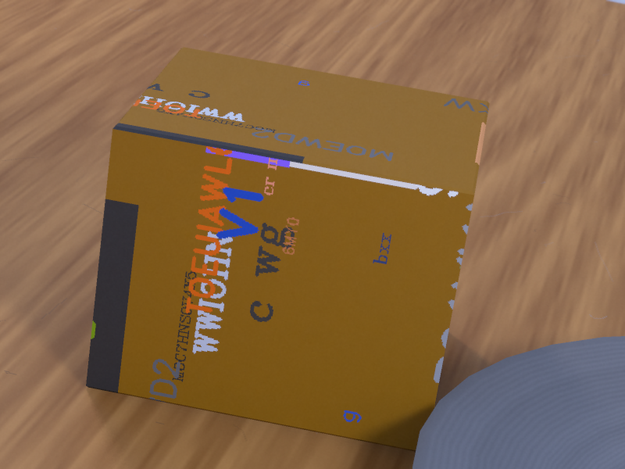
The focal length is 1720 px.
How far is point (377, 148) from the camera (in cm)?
51.2
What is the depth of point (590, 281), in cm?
66.8
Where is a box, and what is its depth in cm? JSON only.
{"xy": [284, 245], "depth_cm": 50.1}
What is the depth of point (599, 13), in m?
1.092
